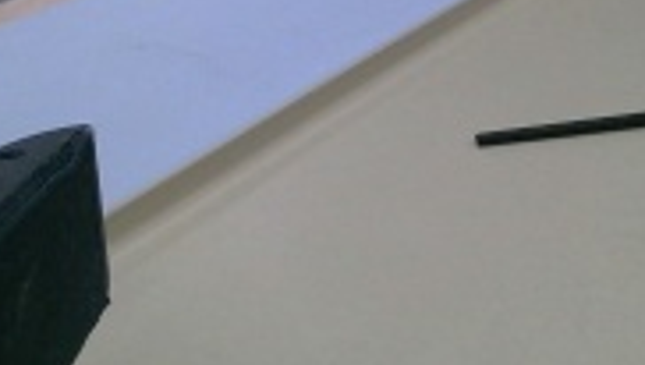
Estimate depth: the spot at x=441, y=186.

0.257 metres

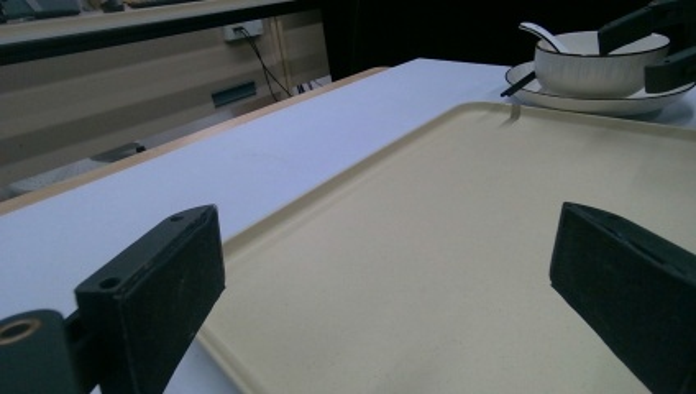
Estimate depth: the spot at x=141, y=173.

0.366 metres

